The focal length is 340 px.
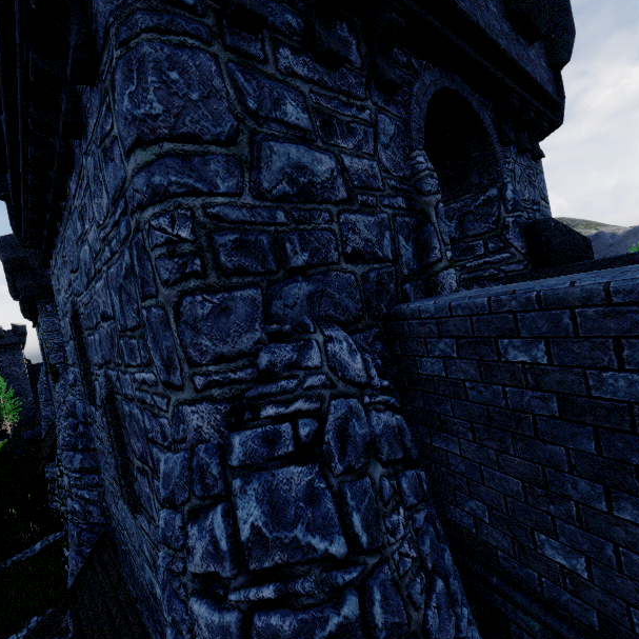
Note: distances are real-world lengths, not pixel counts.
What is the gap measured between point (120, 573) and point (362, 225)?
7562mm

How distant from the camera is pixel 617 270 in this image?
234 cm

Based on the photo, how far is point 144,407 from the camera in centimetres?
371

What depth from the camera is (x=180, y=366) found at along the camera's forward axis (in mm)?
2628

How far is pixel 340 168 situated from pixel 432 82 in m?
2.74

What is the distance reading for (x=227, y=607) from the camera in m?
2.18

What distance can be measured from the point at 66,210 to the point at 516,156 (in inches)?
346

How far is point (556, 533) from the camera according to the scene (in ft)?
8.20

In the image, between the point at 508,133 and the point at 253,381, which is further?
the point at 508,133

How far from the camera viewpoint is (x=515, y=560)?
287 cm

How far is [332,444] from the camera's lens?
245 centimetres

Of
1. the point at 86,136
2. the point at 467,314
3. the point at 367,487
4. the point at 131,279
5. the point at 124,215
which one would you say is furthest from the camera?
the point at 86,136

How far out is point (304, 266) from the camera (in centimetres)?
304

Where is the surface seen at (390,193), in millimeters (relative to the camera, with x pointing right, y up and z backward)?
(848, 1522, -4036)

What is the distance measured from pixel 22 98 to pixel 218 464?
5.20m

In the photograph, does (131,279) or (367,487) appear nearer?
(367,487)

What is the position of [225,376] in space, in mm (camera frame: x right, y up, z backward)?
(-704, -426, -2529)

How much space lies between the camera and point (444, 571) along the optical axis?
2972 mm

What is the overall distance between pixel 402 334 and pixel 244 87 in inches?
107

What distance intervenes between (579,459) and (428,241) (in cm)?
282

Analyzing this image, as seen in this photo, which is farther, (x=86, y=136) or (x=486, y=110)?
(x=486, y=110)

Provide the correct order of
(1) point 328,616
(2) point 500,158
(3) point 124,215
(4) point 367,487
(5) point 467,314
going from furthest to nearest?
(2) point 500,158
(3) point 124,215
(5) point 467,314
(4) point 367,487
(1) point 328,616

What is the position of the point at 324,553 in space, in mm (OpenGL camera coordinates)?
(32, -1451, -2125)
